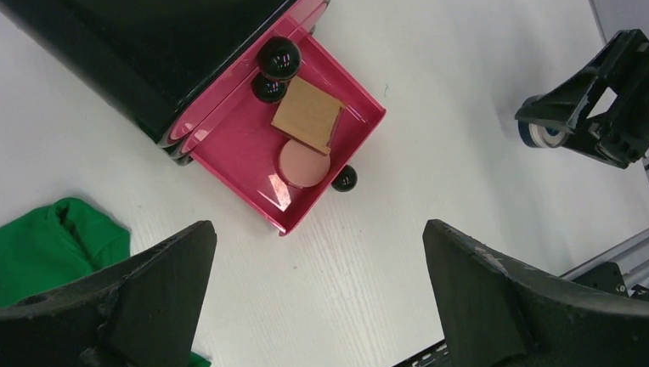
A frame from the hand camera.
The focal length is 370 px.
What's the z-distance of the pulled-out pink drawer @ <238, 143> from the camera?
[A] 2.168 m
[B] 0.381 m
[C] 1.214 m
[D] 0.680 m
[B] 0.381 m

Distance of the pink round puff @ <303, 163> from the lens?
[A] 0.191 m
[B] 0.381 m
[B] 0.381 m

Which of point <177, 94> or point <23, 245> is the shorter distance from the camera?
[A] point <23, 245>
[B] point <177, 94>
[B] point <177, 94>

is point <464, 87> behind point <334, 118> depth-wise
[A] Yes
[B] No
[A] Yes

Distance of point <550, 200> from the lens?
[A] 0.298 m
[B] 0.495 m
[B] 0.495 m

